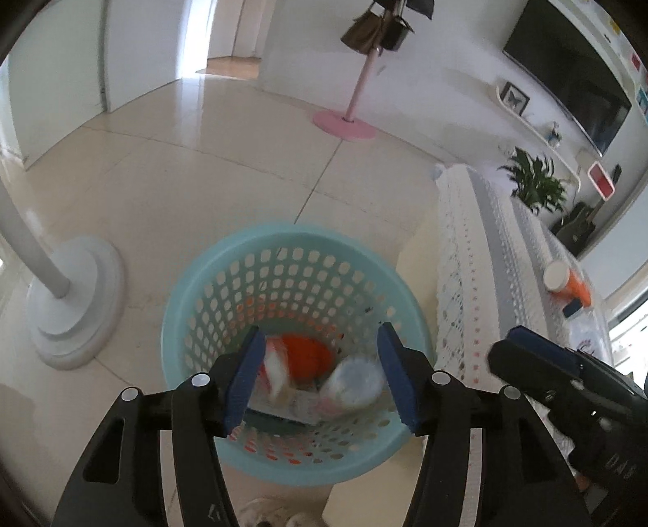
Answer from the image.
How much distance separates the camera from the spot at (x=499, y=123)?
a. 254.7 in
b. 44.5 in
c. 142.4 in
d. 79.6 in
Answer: b. 44.5 in
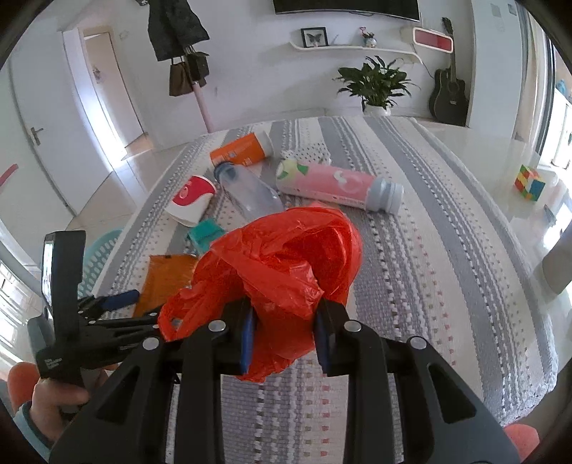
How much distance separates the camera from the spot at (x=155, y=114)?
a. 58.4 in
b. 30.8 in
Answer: a. 58.4 in
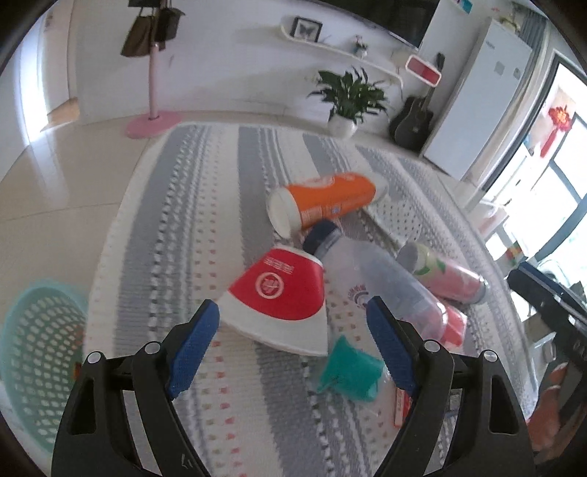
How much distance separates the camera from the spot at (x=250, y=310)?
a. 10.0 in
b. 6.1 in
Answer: b. 6.1 in
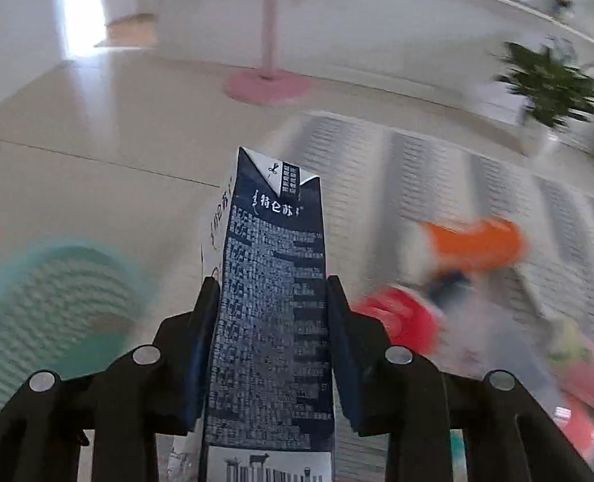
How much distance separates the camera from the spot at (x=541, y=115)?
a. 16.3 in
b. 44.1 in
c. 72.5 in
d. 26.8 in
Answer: b. 44.1 in
